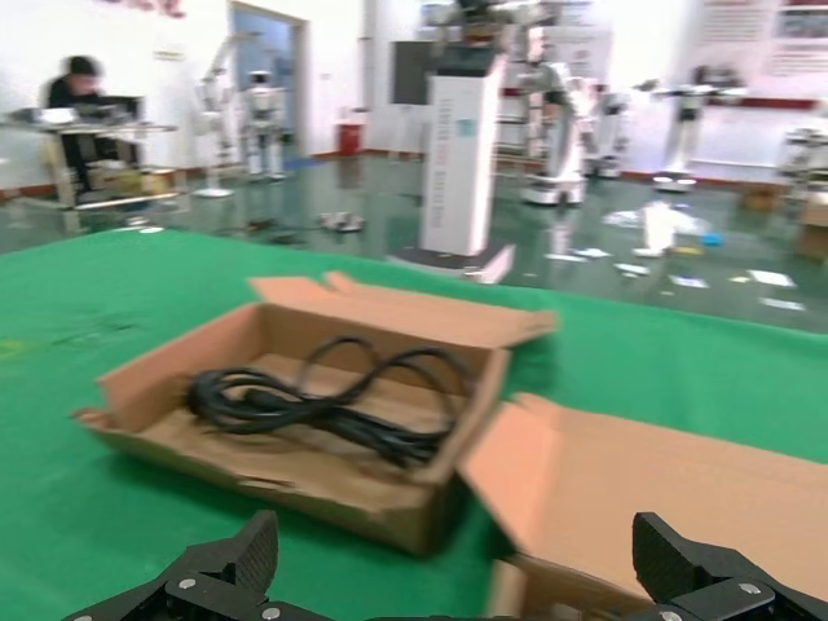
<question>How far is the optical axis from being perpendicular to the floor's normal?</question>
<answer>About 23 deg.</answer>
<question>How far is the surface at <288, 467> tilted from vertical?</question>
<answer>About 88 deg.</answer>
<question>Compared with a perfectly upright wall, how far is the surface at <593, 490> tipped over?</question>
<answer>About 75 deg.</answer>
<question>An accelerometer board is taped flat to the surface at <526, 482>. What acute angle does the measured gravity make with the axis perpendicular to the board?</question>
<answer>About 32 deg.</answer>
